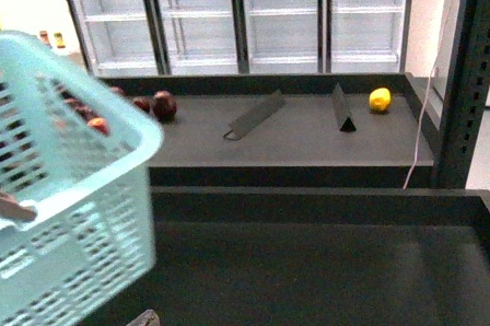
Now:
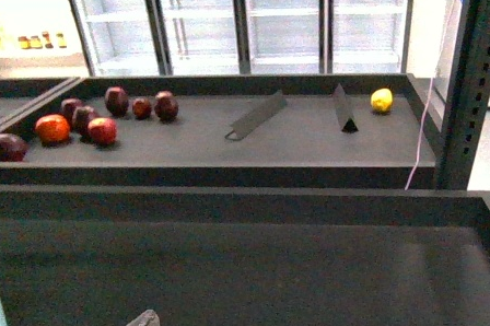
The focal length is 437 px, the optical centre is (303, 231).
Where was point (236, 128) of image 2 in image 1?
[235, 128]
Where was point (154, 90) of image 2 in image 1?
[153, 89]
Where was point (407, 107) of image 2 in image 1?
[405, 106]
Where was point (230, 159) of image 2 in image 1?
[228, 158]
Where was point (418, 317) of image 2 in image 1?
[416, 316]
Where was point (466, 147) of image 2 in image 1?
[464, 146]
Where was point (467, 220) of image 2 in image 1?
[466, 219]
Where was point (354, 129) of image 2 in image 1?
[353, 128]
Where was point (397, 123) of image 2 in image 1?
[395, 122]
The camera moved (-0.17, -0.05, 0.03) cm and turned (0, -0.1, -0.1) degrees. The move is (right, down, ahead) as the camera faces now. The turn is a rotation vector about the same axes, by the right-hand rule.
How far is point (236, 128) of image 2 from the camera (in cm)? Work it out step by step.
In image 1: (235, 128)
Lens distortion: small
Without the rotation = (235, 128) rotated by (0, 0.1, 0.1) degrees = (236, 128)
Parallax in x = 236 - 236 = 0 px, too small to triangulate
Depth ≈ 124.7 cm
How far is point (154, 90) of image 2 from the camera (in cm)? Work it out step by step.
In image 1: (153, 89)
Lens distortion: small
Without the rotation = (153, 89) rotated by (0, 0.1, 0.1) degrees = (154, 89)
Parallax in y = 89 - 90 = -1 px, too small to triangulate
Depth ≈ 154.2 cm
